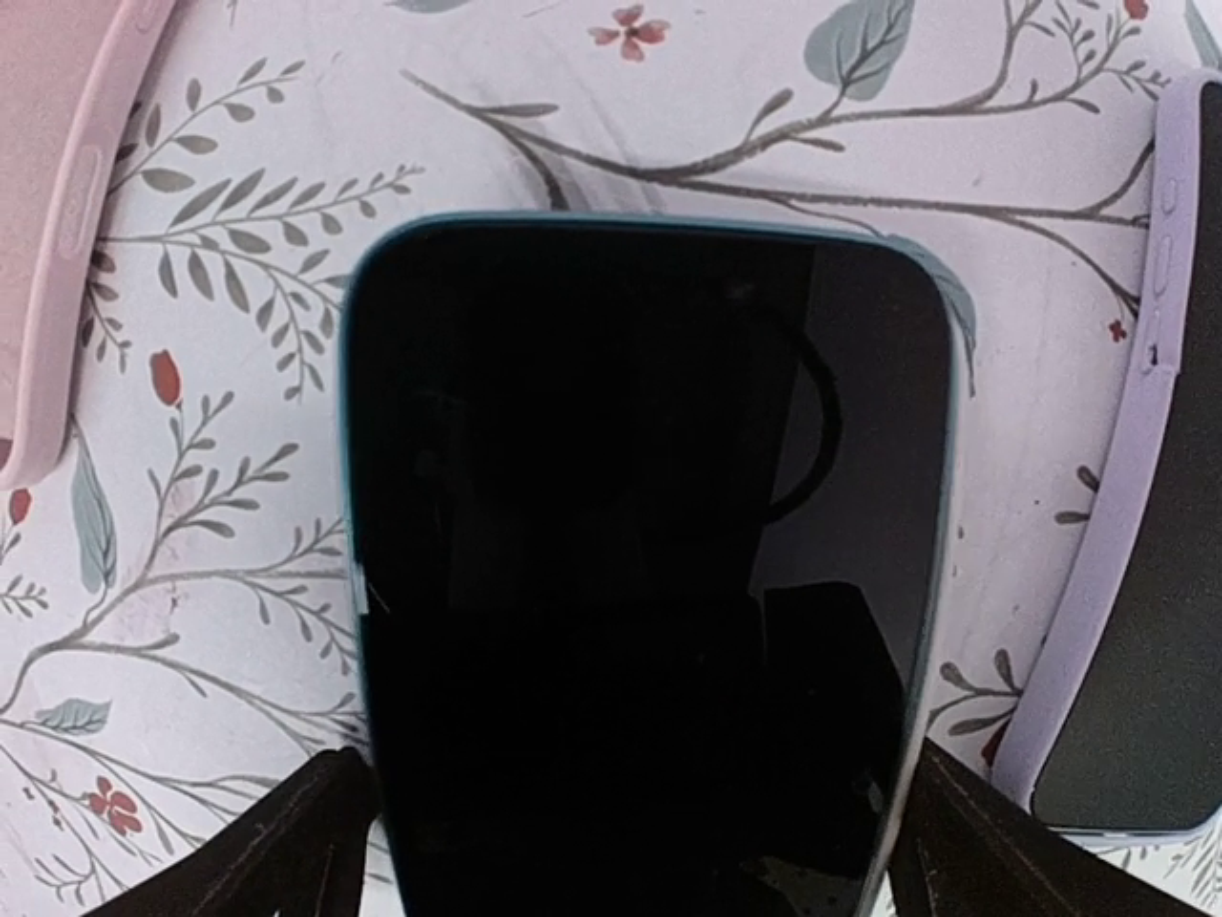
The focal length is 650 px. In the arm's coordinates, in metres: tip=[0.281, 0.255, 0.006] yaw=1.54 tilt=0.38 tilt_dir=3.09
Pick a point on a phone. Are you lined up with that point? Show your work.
Phone: pixel (1110, 753)
Going straight down, the gripper lands at: (622, 787)
Gap right in the picture: about 0.084 m
Gap up in the picture: about -0.001 m
Picture right, in the arm's axes = (cos(yaw), sin(yaw)) = (cos(1.54), sin(1.54)) = (0.031, 1.000)
Picture up, in the arm's axes = (-sin(yaw), cos(yaw)) = (-1.000, 0.031)
Move = gap right * picture right + gap up * picture up = 0.084 * (0.031, 1.000) + (-0.001) * (-1.000, 0.031) = (0.004, 0.084) m
Goal = tip + move = (0.281, 0.255) + (0.004, 0.084) = (0.285, 0.339) m
Length of the move = sqrt(0.004^2 + 0.084^2) = 0.084 m
Lined up (within 0.02 m)? 0.084 >= 0.02, so no
